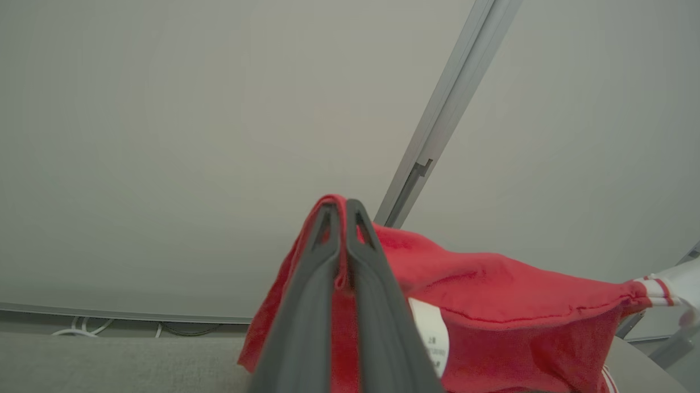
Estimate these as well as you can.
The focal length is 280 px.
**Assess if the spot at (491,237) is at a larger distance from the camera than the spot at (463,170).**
Yes

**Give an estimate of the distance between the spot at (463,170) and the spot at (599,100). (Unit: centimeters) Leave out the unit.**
27.5

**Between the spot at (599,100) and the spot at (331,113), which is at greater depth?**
spot at (599,100)

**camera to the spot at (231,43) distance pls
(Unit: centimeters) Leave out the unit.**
32.9

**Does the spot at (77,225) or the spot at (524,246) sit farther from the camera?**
spot at (524,246)

